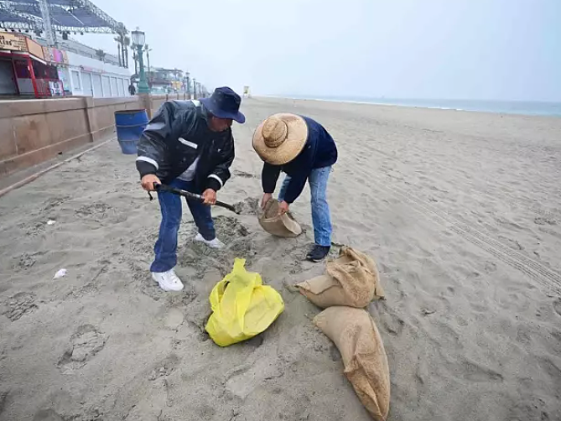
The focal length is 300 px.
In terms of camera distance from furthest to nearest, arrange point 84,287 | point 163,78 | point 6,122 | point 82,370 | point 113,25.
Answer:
1. point 163,78
2. point 113,25
3. point 6,122
4. point 84,287
5. point 82,370

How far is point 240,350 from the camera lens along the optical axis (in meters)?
1.90

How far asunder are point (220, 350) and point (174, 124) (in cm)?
163

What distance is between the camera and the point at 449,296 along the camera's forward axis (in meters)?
2.59

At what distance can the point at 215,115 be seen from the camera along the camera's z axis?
2.15 m

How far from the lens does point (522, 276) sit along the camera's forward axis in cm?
293

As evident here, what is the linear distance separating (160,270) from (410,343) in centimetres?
191

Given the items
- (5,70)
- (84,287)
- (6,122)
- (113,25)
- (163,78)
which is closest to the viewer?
(84,287)

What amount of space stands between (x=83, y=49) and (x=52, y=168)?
1044 inches

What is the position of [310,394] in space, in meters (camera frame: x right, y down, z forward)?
(0.16, 1.02, 1.67)

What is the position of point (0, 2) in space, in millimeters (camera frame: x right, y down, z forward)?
(-21490, -15913, 21026)

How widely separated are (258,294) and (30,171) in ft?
16.0

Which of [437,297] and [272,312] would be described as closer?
[272,312]

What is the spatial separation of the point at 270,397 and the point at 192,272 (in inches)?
52.4

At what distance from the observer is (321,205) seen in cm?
296

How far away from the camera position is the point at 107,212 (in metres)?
3.62

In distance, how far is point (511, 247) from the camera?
3.44 metres

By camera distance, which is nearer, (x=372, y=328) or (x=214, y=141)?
(x=372, y=328)

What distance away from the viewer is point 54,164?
5.09 metres

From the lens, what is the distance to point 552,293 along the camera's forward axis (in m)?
2.71

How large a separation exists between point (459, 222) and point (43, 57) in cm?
1919

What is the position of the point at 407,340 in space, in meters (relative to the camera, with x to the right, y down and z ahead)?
(0.85, 0.87, 2.10)

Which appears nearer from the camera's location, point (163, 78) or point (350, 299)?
point (350, 299)
